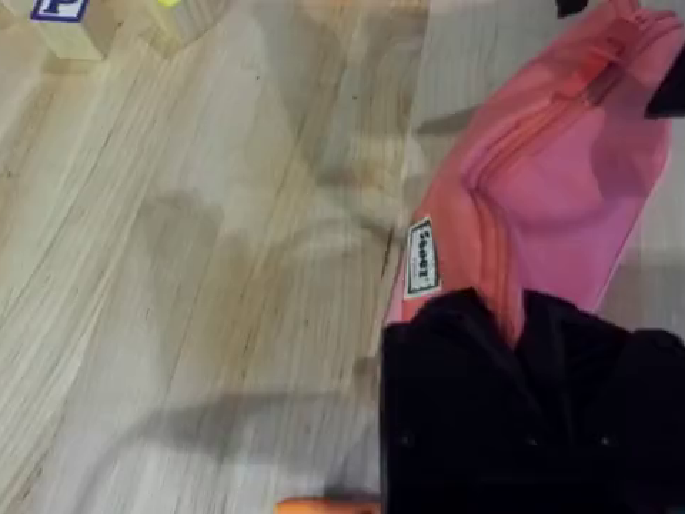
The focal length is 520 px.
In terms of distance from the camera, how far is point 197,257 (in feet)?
0.919

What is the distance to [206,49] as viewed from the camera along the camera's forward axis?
33.4cm

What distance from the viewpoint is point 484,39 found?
1.090ft

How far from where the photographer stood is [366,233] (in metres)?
0.283

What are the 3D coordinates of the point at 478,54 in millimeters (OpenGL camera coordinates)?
(87, 128, -327)

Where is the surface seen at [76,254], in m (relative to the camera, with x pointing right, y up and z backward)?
(-0.140, 0.001, -0.283)

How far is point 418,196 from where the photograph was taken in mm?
291

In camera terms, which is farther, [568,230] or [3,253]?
[3,253]

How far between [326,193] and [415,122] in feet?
0.235

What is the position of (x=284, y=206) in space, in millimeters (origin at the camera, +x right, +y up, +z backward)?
(-32, 28, -290)

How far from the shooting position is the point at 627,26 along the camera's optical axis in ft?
0.730

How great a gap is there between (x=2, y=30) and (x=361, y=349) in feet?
1.001

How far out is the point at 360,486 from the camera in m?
0.235

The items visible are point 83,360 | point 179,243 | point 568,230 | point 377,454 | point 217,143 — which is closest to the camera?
point 568,230

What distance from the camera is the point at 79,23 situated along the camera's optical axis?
0.305m

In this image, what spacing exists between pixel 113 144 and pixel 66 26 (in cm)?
7.1

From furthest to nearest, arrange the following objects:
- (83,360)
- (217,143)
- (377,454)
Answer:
(217,143) > (83,360) > (377,454)

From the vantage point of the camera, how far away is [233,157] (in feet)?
0.994

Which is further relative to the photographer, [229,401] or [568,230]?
[229,401]

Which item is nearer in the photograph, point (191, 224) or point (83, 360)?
point (83, 360)

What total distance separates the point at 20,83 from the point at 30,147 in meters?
0.048

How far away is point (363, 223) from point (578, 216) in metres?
0.113

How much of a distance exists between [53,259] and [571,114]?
0.264 m
